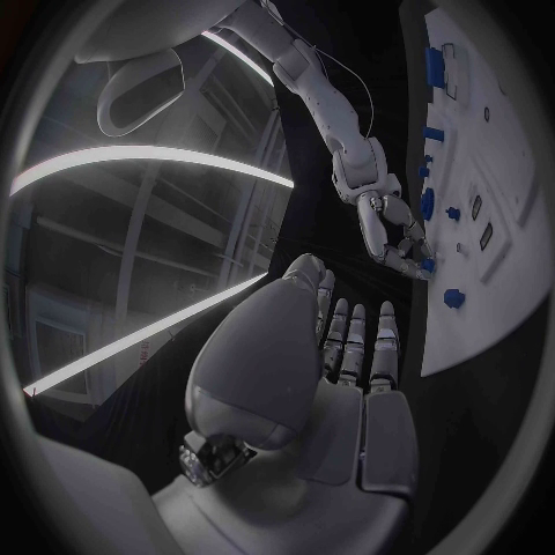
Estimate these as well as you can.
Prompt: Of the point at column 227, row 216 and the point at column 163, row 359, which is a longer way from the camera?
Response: point at column 227, row 216

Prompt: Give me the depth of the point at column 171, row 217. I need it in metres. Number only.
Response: 1.71

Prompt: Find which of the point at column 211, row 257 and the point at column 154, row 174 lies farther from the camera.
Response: point at column 211, row 257

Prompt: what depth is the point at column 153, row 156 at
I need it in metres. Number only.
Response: 0.97

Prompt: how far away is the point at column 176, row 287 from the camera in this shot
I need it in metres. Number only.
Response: 2.22

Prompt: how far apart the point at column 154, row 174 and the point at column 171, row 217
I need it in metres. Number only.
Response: 0.51

